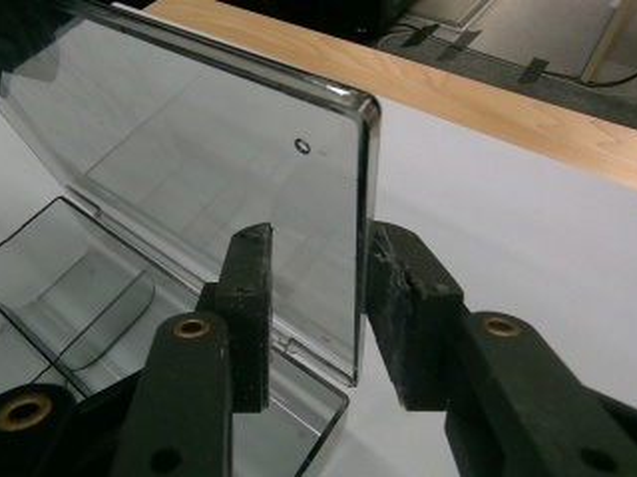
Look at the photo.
Is the spot at x=343, y=42 nearer the camera than the spot at x=64, y=295 is? Return a boolean.
false
Report the depth value at the spot at x=576, y=338. No need to be exact.
approx. 0.21 meters
Estimate depth: the spot at x=263, y=436. No need to be exact.
approx. 0.19 meters
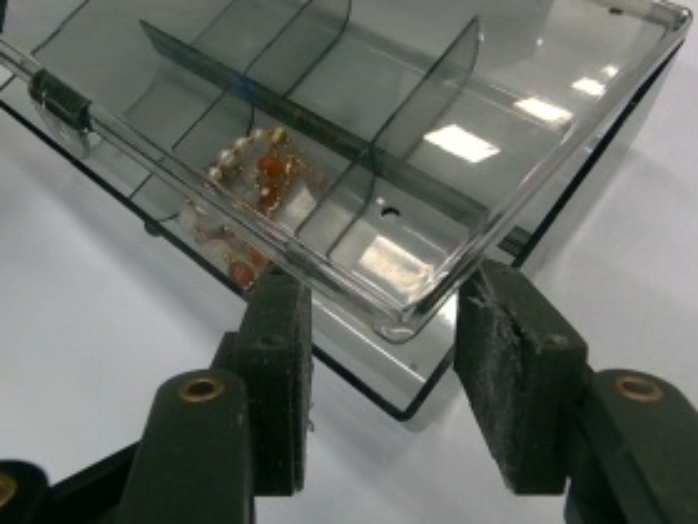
Is the spot at x=110, y=417 nearer the camera than the spot at x=444, y=465 is? Return a boolean.
false
Report the depth value at the spot at x=105, y=210. No need to be exact.
approx. 0.22 meters
Estimate depth: the spot at x=579, y=225. No need to be exact.
approx. 0.17 meters
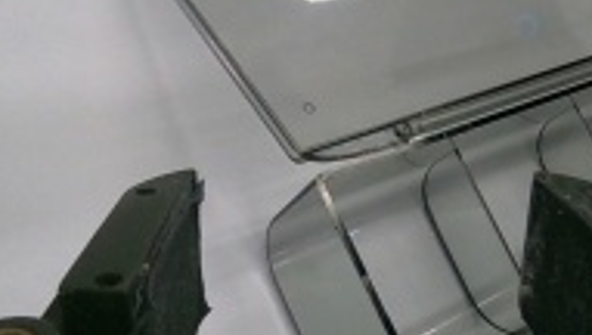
Is the spot at x=283, y=134 nearer the camera than the spot at x=416, y=91 is? Return a boolean.
true
Report the depth value at the spot at x=314, y=51. No need to be exact.
approx. 0.23 meters
Estimate depth: the spot at x=317, y=20. No need to be exact.
approx. 0.23 meters
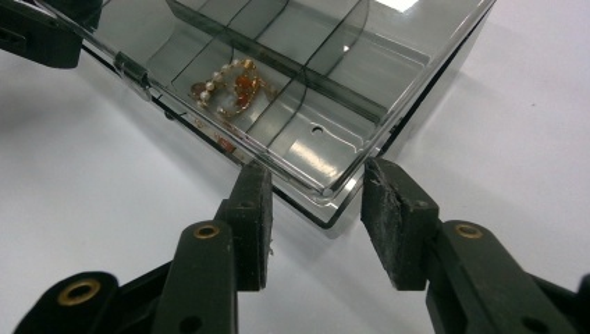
Is the spot at x=292, y=34 nearer the camera than the spot at x=280, y=234 is? Return a boolean.
false
Report the depth value at the spot at x=252, y=240. No need to be exact.
approx. 0.07 meters
Estimate depth: the spot at x=31, y=164. No need to be exact.
approx. 0.20 meters
